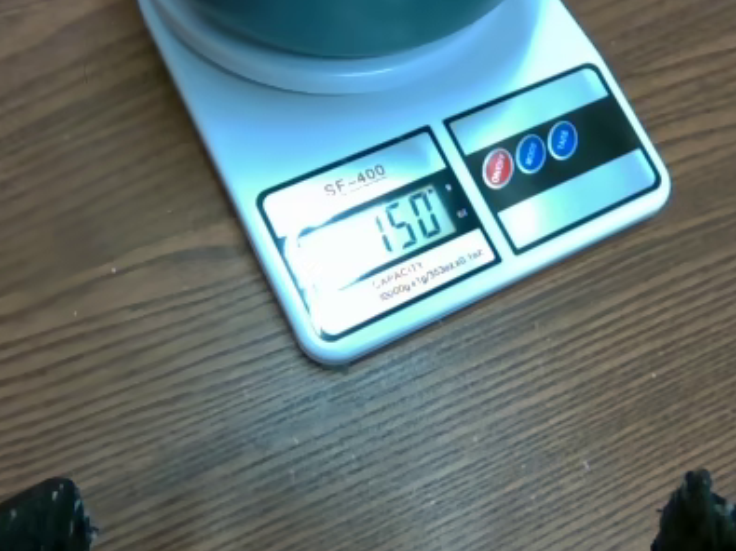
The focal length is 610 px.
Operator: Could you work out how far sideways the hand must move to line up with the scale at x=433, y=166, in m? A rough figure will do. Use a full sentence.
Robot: Lining my fingers up with the scale at x=433, y=166 takes a sideways move of 0.02 meters right.
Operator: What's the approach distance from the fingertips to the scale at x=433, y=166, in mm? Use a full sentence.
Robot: For the fingertips to be even with the scale at x=433, y=166, the arm must advance 142 millimeters.
